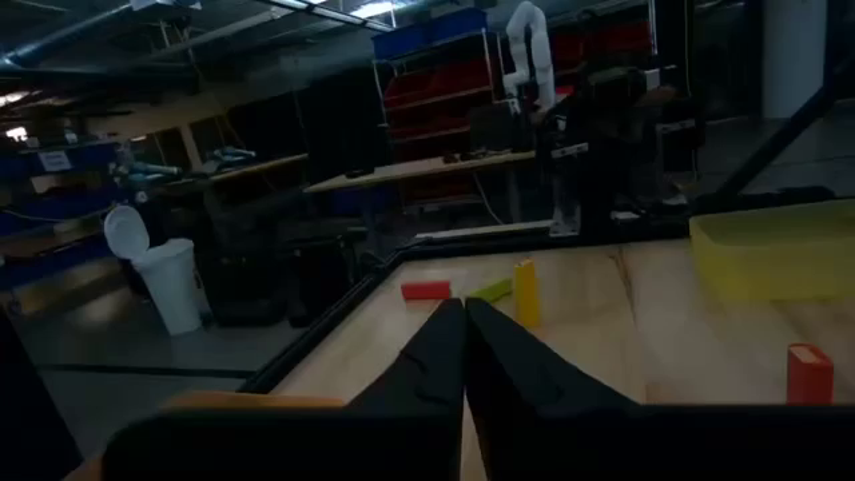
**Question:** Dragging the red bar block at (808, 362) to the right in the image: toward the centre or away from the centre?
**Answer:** Away from the centre.

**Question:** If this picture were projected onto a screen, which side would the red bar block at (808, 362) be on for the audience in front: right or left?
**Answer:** Right.

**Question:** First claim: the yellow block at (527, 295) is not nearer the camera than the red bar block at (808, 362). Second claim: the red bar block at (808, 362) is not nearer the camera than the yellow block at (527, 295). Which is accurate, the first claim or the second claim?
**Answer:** The first claim.

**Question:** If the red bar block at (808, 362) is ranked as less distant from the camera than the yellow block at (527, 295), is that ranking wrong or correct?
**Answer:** Correct.

